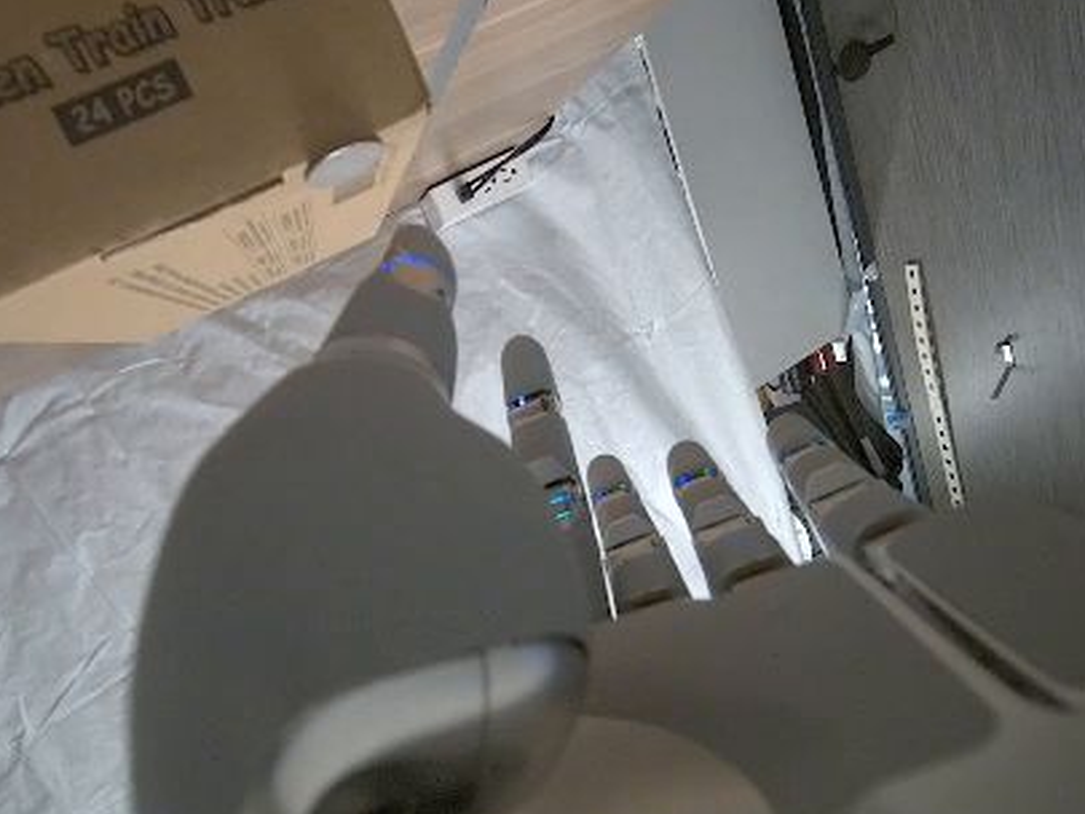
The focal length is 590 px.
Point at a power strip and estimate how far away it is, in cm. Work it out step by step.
Position in the image: (451, 210)
Edge pixels: (428, 213), (526, 164)
Apparent span = √((526 − 428)² + (213 − 164)²) = 110 px
Actual span ≈ 14.0 cm
Distance from the camera = focal length × actual span ÷ apparent span = 590 × 14.0 ÷ 110 = 75.1 cm
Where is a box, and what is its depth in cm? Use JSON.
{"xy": [100, 132], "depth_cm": 14.8}
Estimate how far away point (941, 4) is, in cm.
127.2
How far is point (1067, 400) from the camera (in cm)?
142.3
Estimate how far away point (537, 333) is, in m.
0.86
